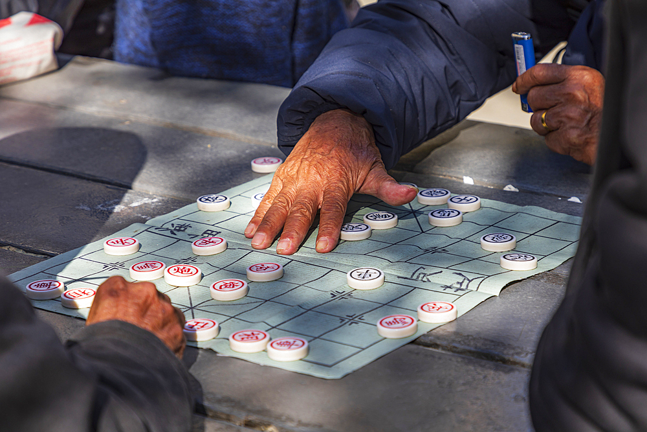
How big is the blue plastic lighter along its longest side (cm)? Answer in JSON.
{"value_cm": 7.8}
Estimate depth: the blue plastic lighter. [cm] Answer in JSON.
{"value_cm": 95.4}
